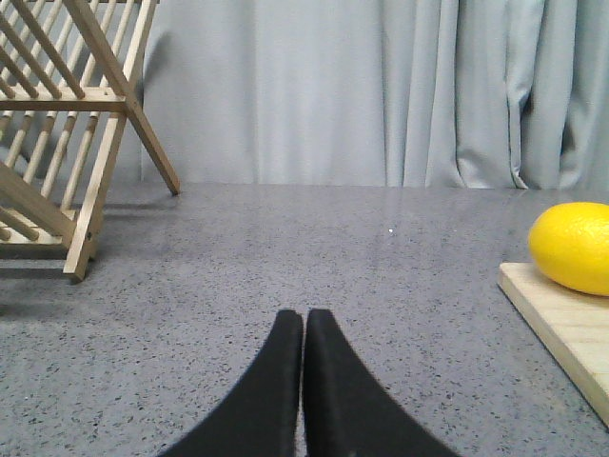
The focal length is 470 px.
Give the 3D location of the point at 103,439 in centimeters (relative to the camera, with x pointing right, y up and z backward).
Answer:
(-9.8, -11.2, -23.1)

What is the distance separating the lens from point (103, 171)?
42.9cm

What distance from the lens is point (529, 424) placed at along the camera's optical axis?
242mm

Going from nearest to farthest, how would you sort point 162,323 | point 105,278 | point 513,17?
point 162,323
point 105,278
point 513,17

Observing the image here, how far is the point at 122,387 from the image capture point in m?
0.27

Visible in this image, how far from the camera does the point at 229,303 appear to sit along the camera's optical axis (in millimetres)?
359

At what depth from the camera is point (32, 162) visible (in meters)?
0.45

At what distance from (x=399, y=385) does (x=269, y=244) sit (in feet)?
0.77

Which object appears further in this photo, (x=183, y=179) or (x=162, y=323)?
(x=183, y=179)

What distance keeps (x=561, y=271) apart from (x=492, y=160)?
39.0cm

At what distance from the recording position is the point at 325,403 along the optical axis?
0.08m

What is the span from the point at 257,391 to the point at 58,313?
1.066 feet

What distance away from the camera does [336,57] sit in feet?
2.16

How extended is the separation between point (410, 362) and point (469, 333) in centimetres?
5.8

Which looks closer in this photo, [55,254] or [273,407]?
[273,407]

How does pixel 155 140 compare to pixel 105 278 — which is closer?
pixel 105 278

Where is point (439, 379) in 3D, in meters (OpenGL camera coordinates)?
(0.078, -0.099, -0.276)

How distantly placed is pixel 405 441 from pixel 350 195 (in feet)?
1.96

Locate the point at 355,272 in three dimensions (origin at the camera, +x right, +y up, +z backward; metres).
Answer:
(0.045, -0.056, -0.415)

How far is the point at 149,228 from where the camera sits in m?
0.52

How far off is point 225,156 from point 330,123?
0.546 ft

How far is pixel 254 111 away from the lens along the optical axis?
698mm

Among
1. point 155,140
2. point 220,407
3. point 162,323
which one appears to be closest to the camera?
point 220,407
